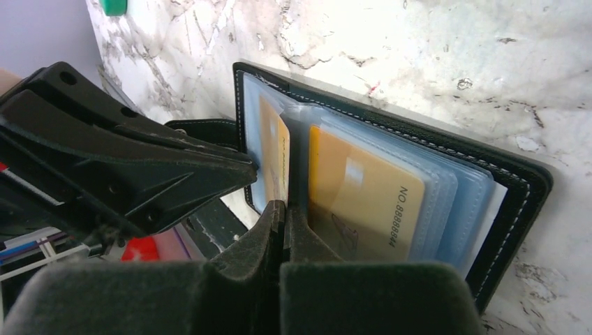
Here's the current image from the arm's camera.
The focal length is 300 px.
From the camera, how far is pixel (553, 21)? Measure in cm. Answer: 6.9 centimetres.
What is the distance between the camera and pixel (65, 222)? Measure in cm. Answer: 16.3 centimetres.
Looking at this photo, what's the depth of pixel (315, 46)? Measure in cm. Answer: 12.9 centimetres.
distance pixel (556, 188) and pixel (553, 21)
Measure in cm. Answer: 4.1 centimetres.
